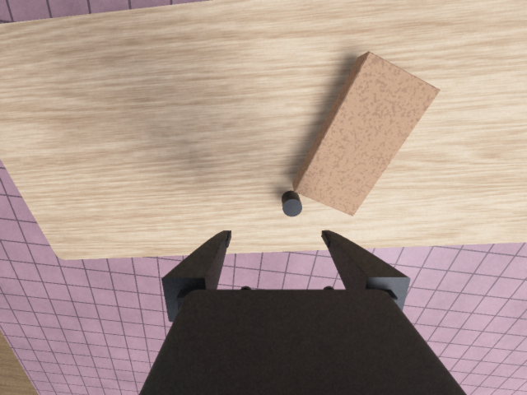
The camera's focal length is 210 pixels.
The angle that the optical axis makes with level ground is 66°.
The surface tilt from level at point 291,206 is 0°.
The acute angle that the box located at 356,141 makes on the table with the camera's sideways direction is 67°.
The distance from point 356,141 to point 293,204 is 7 centimetres.
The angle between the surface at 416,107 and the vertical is 90°.
